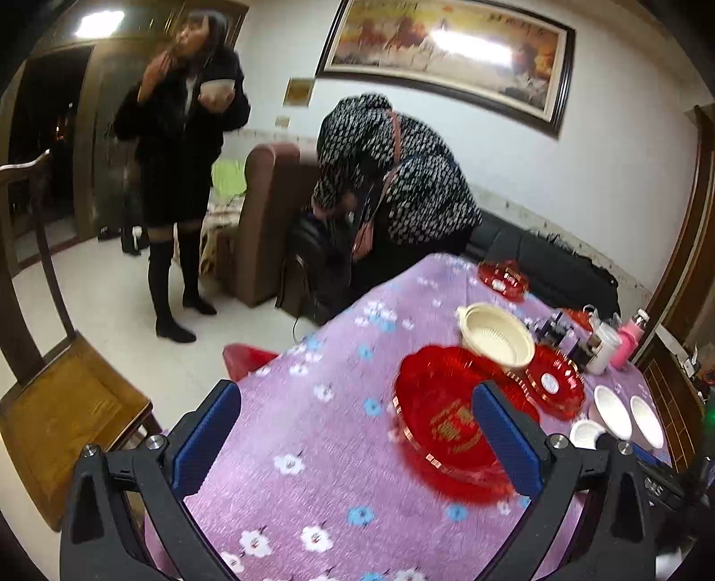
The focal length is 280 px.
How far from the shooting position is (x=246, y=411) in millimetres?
238

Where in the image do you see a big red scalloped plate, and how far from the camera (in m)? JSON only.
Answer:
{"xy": [443, 416], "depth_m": 0.293}

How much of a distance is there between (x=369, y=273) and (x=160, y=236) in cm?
88.4

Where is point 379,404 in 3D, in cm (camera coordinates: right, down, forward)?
(2.5, 11.5, 29.2)

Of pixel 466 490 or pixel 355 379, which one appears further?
pixel 355 379

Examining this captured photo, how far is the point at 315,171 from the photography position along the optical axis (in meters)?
1.29

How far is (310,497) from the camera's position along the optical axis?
184 mm

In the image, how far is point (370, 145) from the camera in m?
0.78

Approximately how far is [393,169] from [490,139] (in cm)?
121.3

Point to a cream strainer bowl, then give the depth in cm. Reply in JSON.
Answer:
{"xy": [498, 335], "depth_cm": 47.1}

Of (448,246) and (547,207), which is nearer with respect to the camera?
(448,246)

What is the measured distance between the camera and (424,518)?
186mm

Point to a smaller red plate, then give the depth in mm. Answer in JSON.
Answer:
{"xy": [554, 382], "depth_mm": 406}

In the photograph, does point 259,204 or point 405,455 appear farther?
point 259,204

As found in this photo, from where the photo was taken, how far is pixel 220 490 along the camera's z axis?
0.16 meters

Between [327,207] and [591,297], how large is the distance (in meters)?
1.62

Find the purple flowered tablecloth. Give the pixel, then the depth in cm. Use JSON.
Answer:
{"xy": [322, 429], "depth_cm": 24.6}

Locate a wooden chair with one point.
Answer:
[58,402]

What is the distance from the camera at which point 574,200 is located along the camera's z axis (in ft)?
4.25

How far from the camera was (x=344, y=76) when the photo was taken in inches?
64.52

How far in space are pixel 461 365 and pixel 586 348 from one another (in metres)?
0.41

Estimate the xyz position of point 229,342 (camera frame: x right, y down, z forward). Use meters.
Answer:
(-0.650, 0.206, 1.282)
